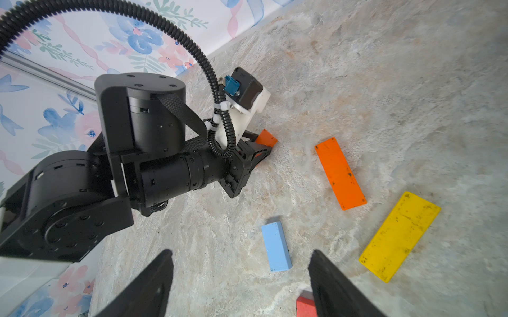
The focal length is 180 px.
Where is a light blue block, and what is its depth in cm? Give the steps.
Pixel: (276, 246)
Endpoints: (266, 249), (286, 244)
Apparent span = √((286 − 266)² + (249 − 244)²) = 21 px
Real span ≈ 3.2 cm
Depth = focal length × real span / apparent span = 180 × 3.2 / 21 = 27.4 cm
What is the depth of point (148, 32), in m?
0.468
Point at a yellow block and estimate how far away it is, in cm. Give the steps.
Pixel: (413, 214)
Endpoints: (372, 272), (423, 199)
Apparent span = √((423 − 372)² + (272 − 199)²) = 89 px
Real span ≈ 9.1 cm
Depth = focal length × real span / apparent span = 180 × 9.1 / 89 = 18.4 cm
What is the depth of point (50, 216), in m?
0.126
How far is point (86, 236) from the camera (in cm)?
14.5
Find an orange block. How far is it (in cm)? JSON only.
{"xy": [350, 196], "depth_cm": 22.5}
